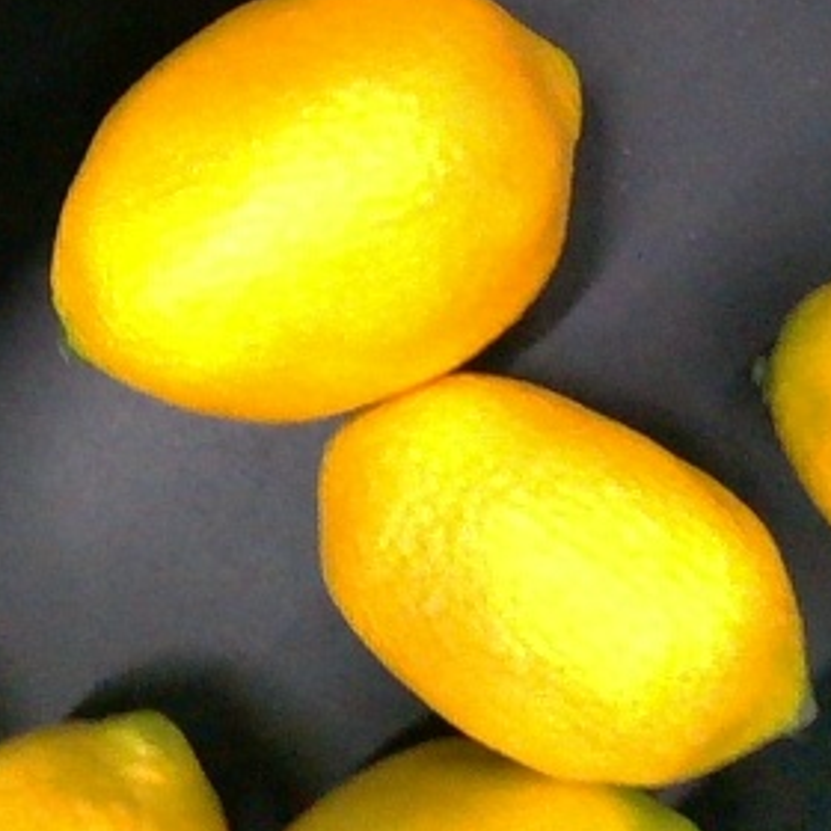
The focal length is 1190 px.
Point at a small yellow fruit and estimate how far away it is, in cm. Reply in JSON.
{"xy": [544, 571], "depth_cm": 16.5}
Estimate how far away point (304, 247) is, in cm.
16.0
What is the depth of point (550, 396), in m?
0.18
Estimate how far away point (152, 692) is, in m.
0.22
